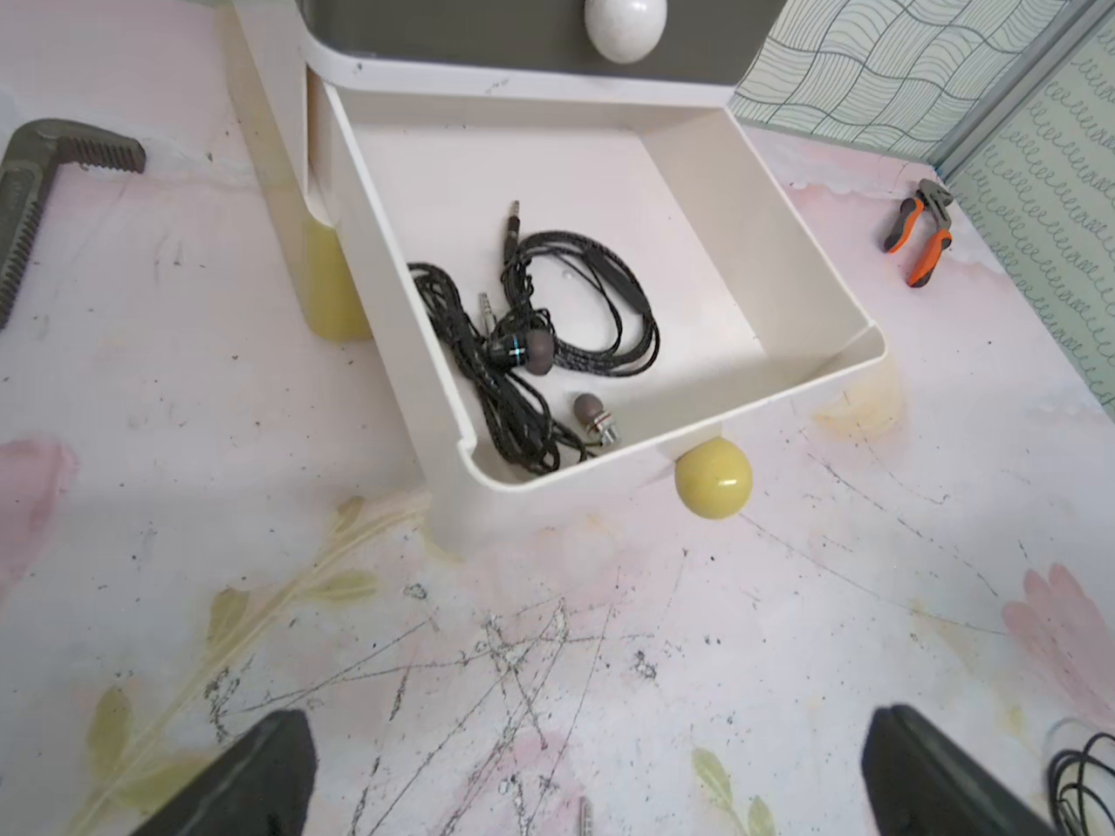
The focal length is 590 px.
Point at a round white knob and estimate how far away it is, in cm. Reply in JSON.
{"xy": [626, 6], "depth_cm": 19.6}
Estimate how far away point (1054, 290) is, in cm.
68.3
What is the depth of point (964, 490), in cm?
43.4
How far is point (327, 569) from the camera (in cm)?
24.9
